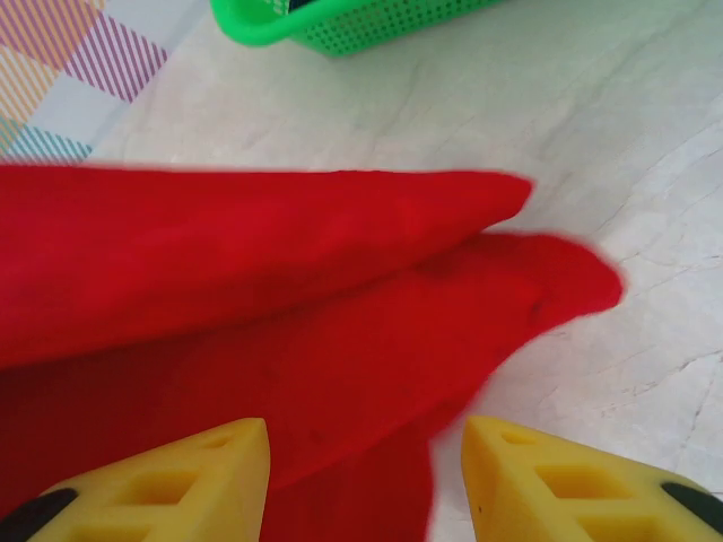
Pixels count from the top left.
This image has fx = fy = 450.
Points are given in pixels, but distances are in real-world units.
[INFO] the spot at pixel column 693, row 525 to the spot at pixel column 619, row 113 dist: 28.6 cm.
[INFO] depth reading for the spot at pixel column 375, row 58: 37.2 cm.
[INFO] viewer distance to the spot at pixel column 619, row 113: 27.5 cm.
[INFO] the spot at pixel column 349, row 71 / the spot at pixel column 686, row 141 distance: 25.6 cm.
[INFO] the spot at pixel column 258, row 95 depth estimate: 44.0 cm.
